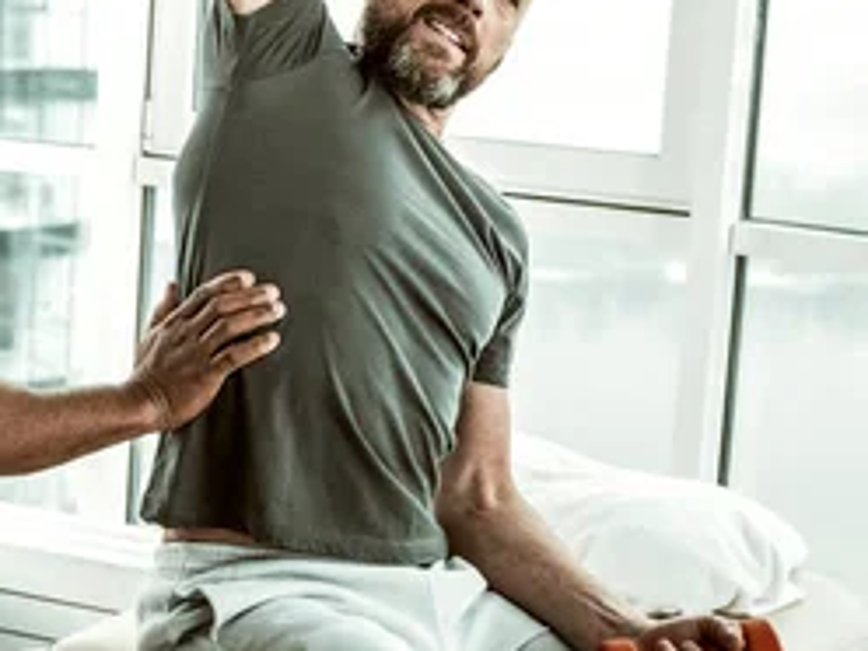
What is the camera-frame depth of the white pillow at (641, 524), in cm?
239.5
